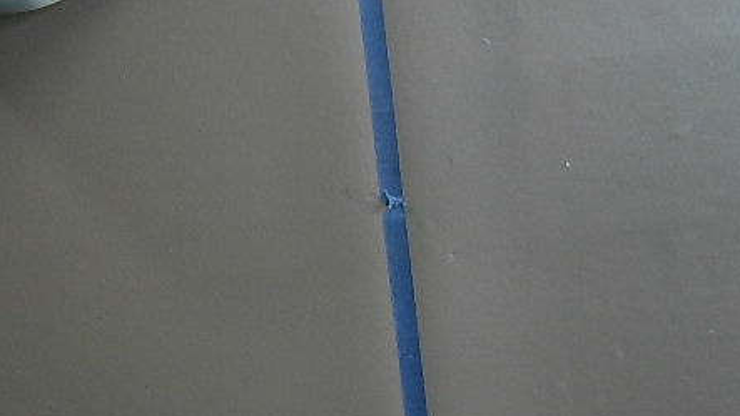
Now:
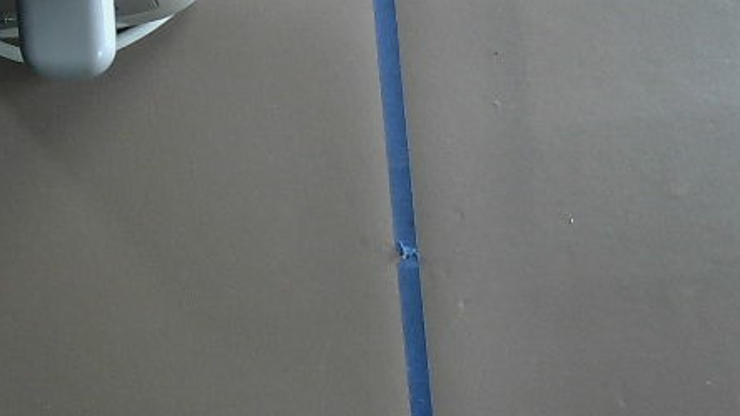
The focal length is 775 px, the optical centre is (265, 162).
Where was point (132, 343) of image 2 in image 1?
[105, 305]
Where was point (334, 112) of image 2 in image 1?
[313, 55]
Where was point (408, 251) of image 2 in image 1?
[394, 201]
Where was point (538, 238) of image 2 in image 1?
[532, 183]
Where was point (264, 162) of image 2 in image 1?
[239, 111]
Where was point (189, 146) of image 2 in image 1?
[159, 95]
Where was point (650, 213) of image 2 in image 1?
[650, 154]
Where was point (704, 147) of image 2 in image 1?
[706, 83]
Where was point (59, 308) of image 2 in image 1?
[26, 270]
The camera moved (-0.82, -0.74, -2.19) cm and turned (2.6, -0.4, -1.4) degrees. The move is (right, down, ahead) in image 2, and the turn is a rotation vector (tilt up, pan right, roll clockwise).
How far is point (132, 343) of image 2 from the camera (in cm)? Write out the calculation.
Same point in image 1: (105, 305)
Lens distortion: small
With the camera's turn undone = (105, 305) rotated by (-2.6, 0.4, 1.4) degrees = (105, 338)
Parallax in x = 105 - 132 = -27 px
Pixels from centre = 105 - 265 = -160 px
Depth = (focal length * move right - pixels from centre * move ahead) / parallax = (775 * (-0.82) - (-160) * (-2.19)) / (-27) = (-635.5 - 350.4) / (-27) = -985.9 / (-27) = 36.5 cm
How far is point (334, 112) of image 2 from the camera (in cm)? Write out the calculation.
Same point in image 1: (313, 55)
Lens distortion: small
With the camera's turn undone = (313, 55) rotated by (-2.6, 0.4, 1.4) degrees = (320, 92)
Parallax in y = 92 - 112 = -20 px
Pixels from centre = 92 - 162 = -70 px
Depth = (focal length * move down - pixels from centre * move ahead) / parallax = (775 * (-0.74) - (-70) * (-2.19)) / (-20) = (-573.5 - 153.3) / (-20) = -726.8 / (-20) = 36.3 cm
